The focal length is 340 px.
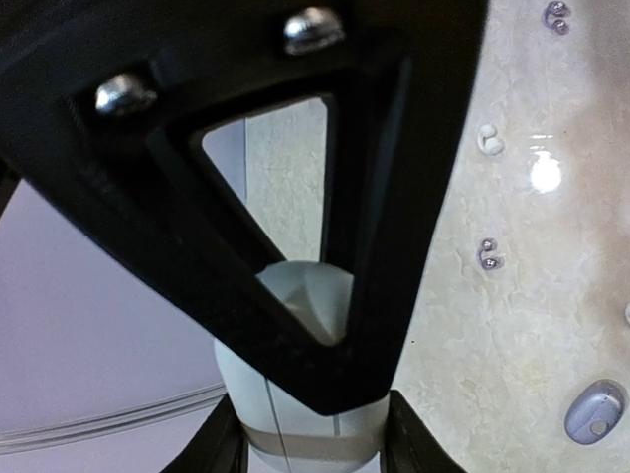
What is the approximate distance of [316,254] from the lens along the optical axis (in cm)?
50.1

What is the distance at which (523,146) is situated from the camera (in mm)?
254

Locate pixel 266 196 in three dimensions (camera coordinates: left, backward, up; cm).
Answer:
(8.5, -59.0, 7.1)

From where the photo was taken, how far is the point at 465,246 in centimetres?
31.3

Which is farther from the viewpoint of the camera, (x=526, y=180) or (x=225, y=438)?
(x=526, y=180)

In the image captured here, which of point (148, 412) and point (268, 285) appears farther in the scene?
point (148, 412)

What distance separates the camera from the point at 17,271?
410mm

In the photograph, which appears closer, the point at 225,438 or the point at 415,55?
the point at 415,55

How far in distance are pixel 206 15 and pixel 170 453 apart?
0.659m

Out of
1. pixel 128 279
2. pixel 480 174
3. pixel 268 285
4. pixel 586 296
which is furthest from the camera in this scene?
pixel 128 279

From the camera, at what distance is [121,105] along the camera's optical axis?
1.21 inches

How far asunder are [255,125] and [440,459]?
1.997 ft

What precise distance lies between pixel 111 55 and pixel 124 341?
65.0 cm

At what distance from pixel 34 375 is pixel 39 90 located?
26.69 inches

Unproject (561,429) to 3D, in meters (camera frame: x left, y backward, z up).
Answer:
(-0.241, -0.232, -0.189)

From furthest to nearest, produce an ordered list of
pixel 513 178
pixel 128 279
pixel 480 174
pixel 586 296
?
pixel 128 279 > pixel 480 174 > pixel 513 178 > pixel 586 296

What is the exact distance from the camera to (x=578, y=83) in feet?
0.662

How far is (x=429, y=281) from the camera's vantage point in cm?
35.2

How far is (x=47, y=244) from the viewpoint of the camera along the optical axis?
0.442 metres

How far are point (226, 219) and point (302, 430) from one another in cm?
5.4

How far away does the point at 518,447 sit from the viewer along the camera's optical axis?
0.268m

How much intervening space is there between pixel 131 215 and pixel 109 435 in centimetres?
70.9

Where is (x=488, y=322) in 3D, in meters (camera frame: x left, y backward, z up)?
(-0.172, -0.299, -0.085)
